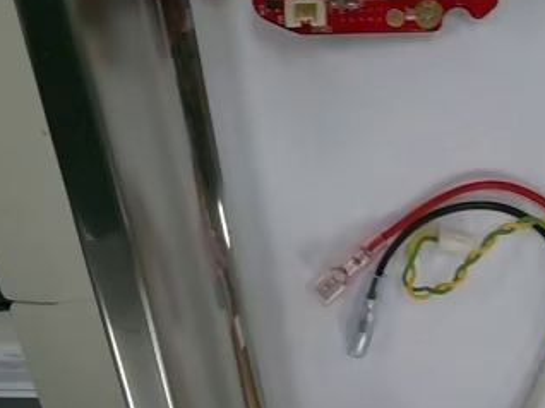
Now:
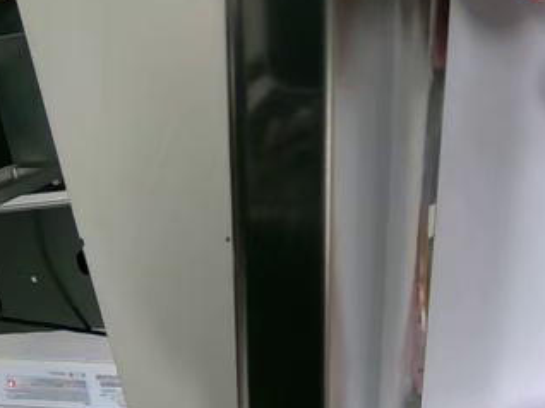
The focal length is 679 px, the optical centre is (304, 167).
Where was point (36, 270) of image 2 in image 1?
out of view
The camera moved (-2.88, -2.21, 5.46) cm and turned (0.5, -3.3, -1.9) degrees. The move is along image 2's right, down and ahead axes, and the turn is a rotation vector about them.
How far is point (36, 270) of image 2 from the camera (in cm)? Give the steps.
Match in image 1: out of view, so can't triangulate
Depth ≈ 81.0 cm
